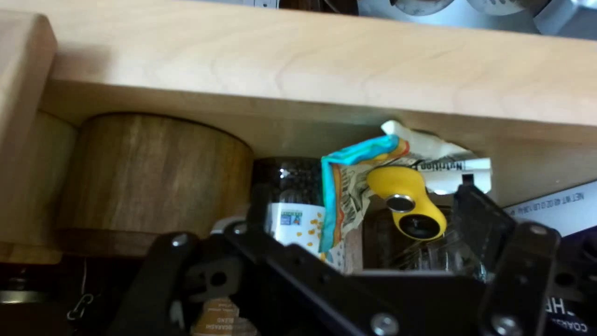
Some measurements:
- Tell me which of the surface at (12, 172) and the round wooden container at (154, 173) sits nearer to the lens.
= surface at (12, 172)
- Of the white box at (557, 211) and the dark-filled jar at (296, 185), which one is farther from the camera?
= white box
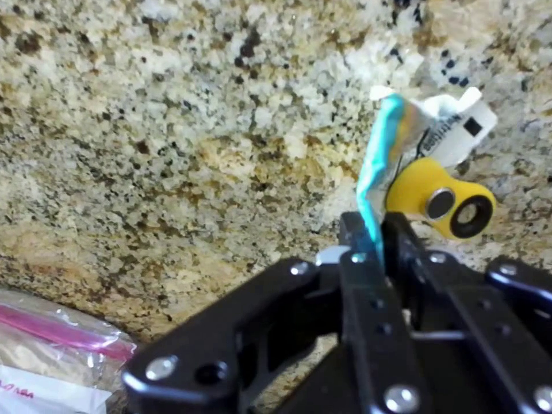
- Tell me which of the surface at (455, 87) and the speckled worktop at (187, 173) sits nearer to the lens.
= surface at (455, 87)
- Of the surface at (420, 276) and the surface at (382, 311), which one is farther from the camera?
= surface at (420, 276)
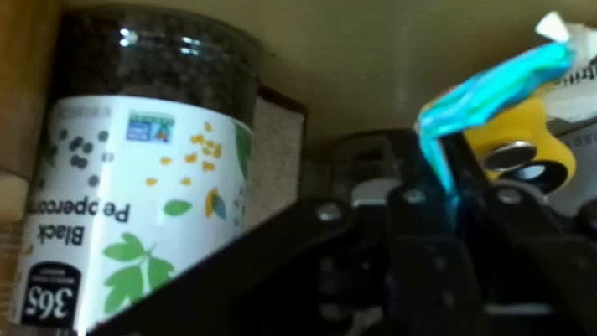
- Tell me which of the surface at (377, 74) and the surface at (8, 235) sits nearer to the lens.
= surface at (8, 235)
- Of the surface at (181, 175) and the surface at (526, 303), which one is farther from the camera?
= surface at (181, 175)
